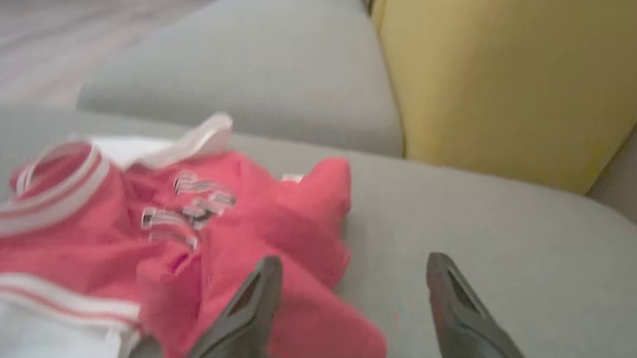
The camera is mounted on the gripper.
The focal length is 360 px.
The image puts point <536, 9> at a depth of 45.6 centimeters.
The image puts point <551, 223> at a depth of 37.3 centimeters.
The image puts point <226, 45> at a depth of 77.4 centimeters.
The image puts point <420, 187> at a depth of 39.2 centimeters.
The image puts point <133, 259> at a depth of 22.4 centimeters.
